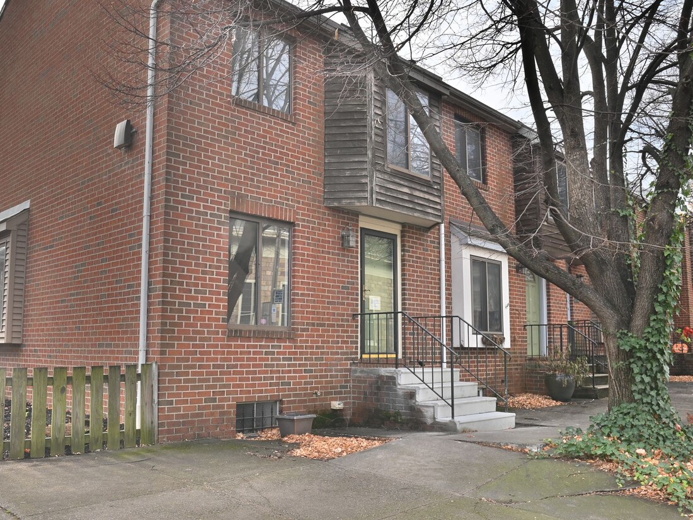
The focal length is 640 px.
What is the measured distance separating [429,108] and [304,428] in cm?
665

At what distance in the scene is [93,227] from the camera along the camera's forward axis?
944 centimetres

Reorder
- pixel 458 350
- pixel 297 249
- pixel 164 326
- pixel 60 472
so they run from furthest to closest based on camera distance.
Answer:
pixel 458 350, pixel 297 249, pixel 164 326, pixel 60 472

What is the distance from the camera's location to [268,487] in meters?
5.65

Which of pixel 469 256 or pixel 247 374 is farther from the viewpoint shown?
pixel 469 256

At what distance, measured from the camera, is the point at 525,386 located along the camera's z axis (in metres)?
14.1

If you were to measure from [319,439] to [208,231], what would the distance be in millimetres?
3057

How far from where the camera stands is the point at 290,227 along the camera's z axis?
9626 millimetres

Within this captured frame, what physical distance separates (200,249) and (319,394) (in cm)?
293

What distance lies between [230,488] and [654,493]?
3.67m

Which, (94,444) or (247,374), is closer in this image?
(94,444)

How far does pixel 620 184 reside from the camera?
8.27 m

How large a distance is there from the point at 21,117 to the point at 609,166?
409 inches

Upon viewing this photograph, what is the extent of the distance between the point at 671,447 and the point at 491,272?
705 cm

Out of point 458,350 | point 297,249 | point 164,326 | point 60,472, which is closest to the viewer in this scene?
point 60,472

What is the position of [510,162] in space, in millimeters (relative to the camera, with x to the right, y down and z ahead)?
(3753, -2233, 14776)

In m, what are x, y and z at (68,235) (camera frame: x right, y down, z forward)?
(-4.34, -0.38, 10.03)

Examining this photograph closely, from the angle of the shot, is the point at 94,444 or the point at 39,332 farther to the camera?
the point at 39,332

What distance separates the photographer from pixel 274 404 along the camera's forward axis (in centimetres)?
915

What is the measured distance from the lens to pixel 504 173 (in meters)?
14.8

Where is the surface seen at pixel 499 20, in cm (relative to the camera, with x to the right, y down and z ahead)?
(195, -304, 820)

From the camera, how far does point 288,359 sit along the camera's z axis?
30.4ft

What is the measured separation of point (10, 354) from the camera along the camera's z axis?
11292 millimetres
